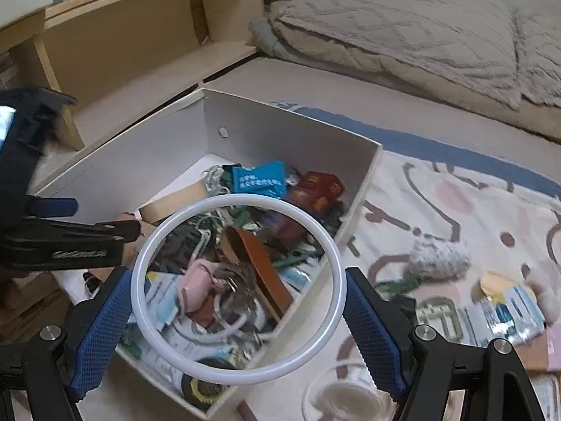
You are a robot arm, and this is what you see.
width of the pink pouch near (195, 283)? 2.6 cm
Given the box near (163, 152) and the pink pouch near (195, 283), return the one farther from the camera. the box
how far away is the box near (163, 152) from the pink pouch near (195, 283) 20.7 cm
